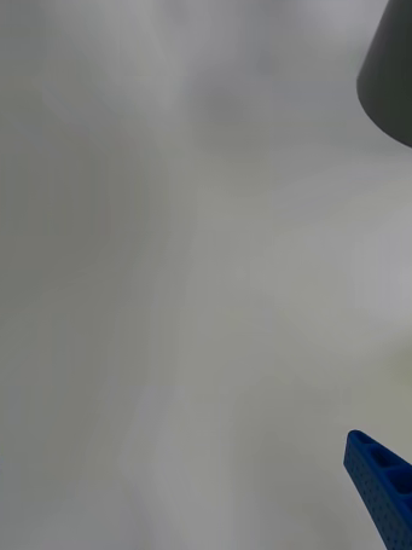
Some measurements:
the point at (226, 80) z-depth (meters) = 0.539
distance from the point at (6, 238) to the point at (91, 401) (meters) = 0.161
distance between the point at (218, 495) and the point at (82, 180) (meters) = 0.294
distance from camera to the point at (218, 495) (meters) = 0.327
greater camera distance (the point at (91, 401), the point at (6, 238)) = point at (6, 238)
depth at the point at (133, 502) (meters) = 0.313
depth at the point at (278, 232) (meters) = 0.448
the point at (82, 180) distance to camera (meters) = 0.439
